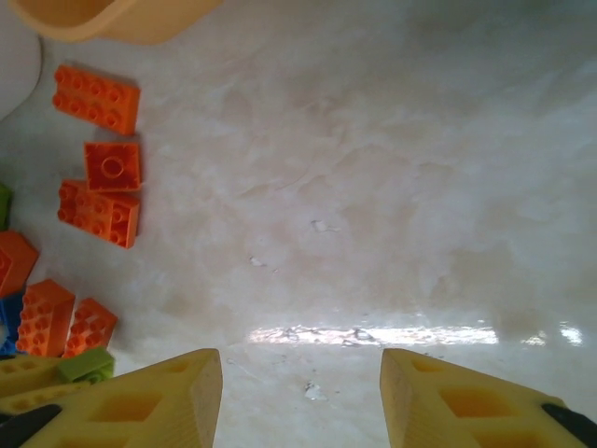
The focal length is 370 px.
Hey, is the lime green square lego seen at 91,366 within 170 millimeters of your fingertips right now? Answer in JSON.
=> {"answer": false}
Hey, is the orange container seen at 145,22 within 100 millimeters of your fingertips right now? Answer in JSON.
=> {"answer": false}
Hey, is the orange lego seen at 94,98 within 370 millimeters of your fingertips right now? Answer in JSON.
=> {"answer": true}
